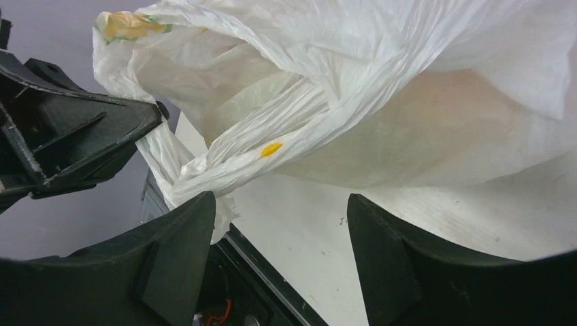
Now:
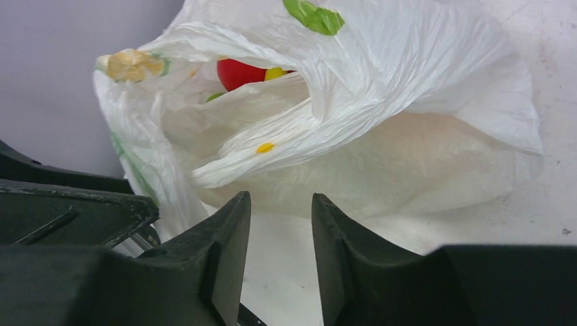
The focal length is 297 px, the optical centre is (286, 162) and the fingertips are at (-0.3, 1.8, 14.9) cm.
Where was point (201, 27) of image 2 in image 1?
[191, 5]
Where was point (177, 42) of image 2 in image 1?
[172, 15]
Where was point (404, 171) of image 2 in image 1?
[411, 139]
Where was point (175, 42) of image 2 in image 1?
[170, 15]
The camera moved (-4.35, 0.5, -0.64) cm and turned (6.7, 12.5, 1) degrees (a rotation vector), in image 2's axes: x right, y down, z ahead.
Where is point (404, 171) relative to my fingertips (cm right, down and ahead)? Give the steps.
Match in image 1: (411, 139)
Lens distortion: small
With the camera's turn undone = (411, 139) rotated by (-6.7, -12.5, -1) degrees = (340, 173)
Disparity in x = 340 − 404 = -64 px
Pixels from centre = 340 − 286 = 54 px
Depth = (focal length × move right − pixels from centre × move ahead) / disparity = (297 × (-4.35) − 54 × (-0.64)) / (-64) = (-1291.95 − (-34.56)) / (-64) = -1257.39 / (-64) = 19.6 cm
Right of the camera = (x − centre x) × depth / focal length = (404 − 286) × 19.6 / 297 = 7.8 cm
Down from the camera = (y − centre y) × depth / focal length = (171 − 162) × 19.6 / 297 = 0.6 cm
Offset = (right, down, depth) − fingertips = (7.8, 0.6, 19.6) − (-0.3, 1.8, 14.9) = (8.1, -1.2, 4.7) cm
Between the fingers? no
